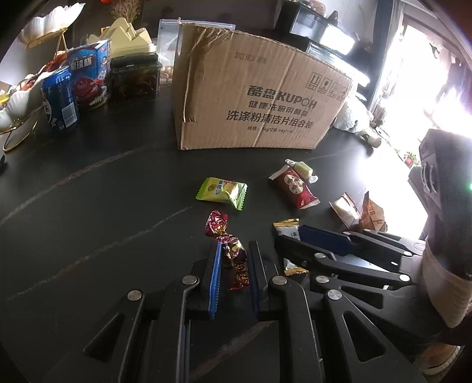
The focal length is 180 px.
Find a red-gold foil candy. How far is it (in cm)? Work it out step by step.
Position in the image: (217, 222)
Edges: (211, 211), (246, 287)
Apparent size = √((246 − 211)² + (287 − 211)²) = 84 px
Actual size ≈ 6.2 cm
Distance from the camera = focal length × actual size / apparent size = 180 × 6.2 / 84 = 13.3 cm
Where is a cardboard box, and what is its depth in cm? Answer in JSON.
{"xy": [243, 89], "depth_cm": 16.3}
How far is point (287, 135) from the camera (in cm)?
24.2
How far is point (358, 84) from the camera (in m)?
1.412
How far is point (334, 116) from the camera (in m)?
0.228
